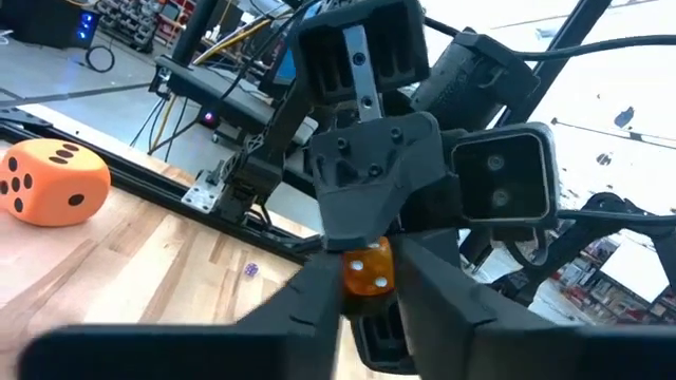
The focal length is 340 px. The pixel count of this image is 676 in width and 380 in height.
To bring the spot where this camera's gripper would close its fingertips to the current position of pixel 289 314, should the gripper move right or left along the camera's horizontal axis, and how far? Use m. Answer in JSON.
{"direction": "left", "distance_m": 0.019}

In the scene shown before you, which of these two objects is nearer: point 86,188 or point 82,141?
point 86,188

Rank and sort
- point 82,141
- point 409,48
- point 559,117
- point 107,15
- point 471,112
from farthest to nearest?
point 107,15 → point 559,117 → point 82,141 → point 471,112 → point 409,48

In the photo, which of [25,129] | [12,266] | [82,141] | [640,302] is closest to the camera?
[12,266]

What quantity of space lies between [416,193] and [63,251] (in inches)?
16.26

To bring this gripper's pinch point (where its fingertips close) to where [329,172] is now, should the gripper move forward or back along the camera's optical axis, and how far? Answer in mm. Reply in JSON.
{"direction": "forward", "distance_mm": 35}

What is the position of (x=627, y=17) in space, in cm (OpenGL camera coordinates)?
(306.8, 188.2, -362.5)

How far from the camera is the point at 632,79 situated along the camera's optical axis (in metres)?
3.792

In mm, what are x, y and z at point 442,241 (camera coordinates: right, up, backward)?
(45, -21, -152)

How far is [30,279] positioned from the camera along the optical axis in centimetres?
33.3

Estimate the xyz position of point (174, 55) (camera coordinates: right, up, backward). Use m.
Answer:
(-0.474, 0.393, -0.967)

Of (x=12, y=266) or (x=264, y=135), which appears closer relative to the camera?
(x=12, y=266)

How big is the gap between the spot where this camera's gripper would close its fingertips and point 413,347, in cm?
3.1

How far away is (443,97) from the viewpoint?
22.5 cm

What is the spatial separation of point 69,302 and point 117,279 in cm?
5.9

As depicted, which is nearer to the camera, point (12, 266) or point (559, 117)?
point (12, 266)

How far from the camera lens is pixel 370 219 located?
10.5 centimetres

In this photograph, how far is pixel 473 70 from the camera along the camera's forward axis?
21.8 cm

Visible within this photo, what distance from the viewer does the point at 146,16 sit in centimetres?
493.1

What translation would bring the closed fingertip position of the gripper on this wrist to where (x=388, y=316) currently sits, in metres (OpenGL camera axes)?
(0.016, -0.050, -0.081)

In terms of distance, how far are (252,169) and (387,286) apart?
48.1 centimetres

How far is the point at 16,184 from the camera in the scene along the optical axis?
37.8 centimetres

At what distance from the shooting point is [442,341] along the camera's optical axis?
7.2 centimetres

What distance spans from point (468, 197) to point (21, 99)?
11.113ft

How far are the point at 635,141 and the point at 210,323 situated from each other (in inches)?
192.12

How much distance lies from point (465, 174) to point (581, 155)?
4.892 meters

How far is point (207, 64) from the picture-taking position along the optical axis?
1129 mm
